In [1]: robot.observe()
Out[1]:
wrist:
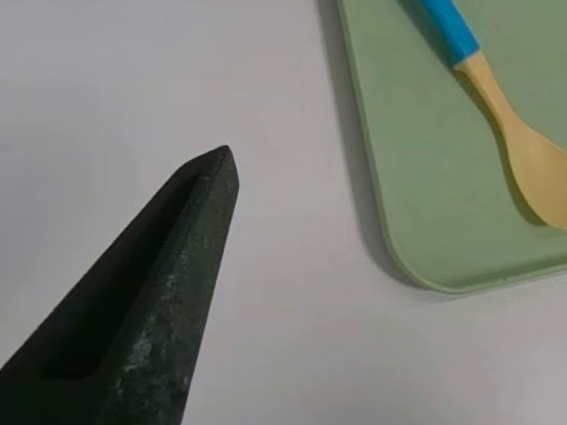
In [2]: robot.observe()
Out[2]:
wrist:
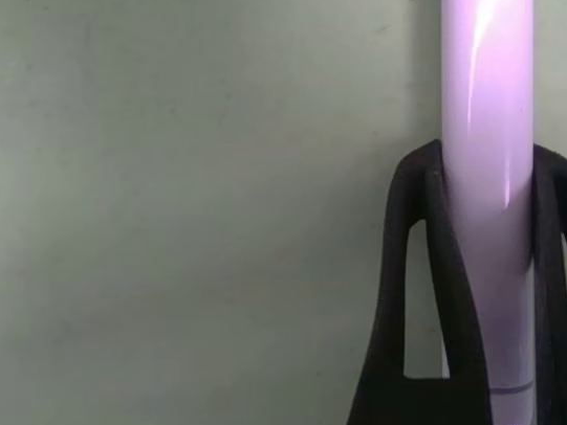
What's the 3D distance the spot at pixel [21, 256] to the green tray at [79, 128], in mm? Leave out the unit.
28
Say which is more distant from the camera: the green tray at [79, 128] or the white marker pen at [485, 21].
green tray
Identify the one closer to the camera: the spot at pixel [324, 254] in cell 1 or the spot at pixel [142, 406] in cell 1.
spot at pixel [142, 406] in cell 1
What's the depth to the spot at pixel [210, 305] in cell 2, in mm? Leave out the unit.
140
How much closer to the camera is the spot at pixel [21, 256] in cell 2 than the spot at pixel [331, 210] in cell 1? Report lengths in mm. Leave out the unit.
167
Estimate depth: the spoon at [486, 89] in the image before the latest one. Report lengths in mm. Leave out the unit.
330
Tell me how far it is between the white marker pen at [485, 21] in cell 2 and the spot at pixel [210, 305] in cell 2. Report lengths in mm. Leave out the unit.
76
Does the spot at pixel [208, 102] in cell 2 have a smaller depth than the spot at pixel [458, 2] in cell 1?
Yes
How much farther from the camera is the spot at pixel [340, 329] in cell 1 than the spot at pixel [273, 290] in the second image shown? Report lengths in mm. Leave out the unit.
169
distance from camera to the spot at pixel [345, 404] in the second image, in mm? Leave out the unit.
137
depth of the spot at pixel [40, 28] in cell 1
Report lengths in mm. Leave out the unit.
299
